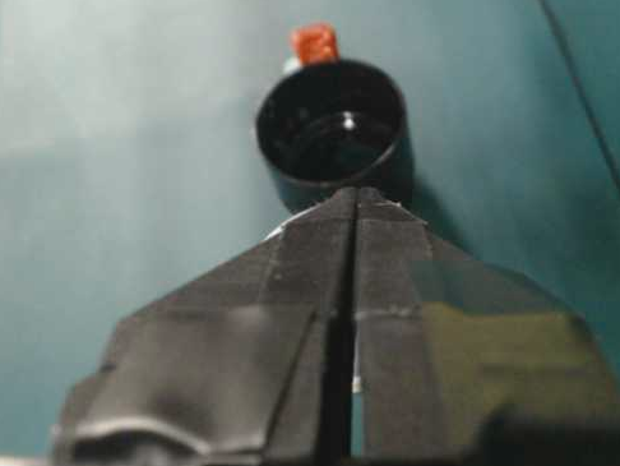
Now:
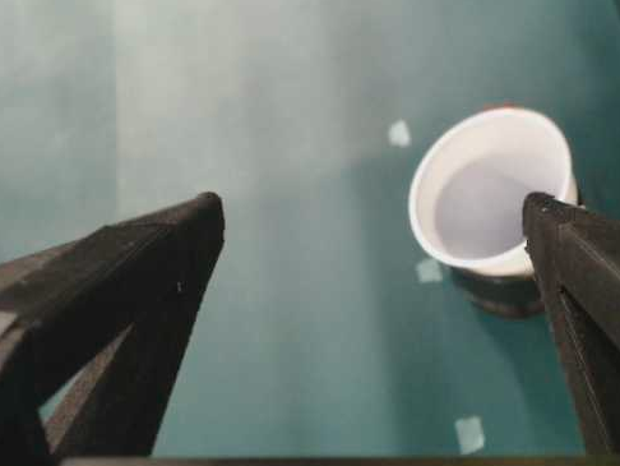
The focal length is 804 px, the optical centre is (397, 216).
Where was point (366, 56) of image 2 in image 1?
out of view
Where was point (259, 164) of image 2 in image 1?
[145, 94]
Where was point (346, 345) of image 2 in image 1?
hidden
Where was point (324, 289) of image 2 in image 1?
[204, 217]
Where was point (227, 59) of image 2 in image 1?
out of view
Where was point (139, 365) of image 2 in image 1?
on the gripper
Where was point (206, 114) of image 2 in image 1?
[92, 45]
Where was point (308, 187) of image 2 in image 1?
[194, 117]
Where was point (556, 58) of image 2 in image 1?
out of view
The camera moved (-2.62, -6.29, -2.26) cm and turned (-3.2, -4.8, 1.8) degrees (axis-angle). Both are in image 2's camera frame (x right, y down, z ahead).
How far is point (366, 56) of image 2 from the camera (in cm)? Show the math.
In image 1: out of view, so can't triangulate
Depth by eye ≈ 52.5 cm
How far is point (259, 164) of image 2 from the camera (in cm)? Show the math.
In image 1: (145, 94)
Lens distortion: small
Without the rotation = (145, 94) rotated by (3.2, 4.8, -1.8) degrees = (211, 58)
Disparity in y = 58 − 164 = -106 px
Pixels from centre = 58 − 216 = -158 px
Depth = (focal length × move down − pixels from centre × move ahead) / disparity = (804 × (-6.29) − (-158) × (-2.26)) / (-106) = (-5057.16 − 357.08) / (-106) = -5414.24 / (-106) = 51.1 cm
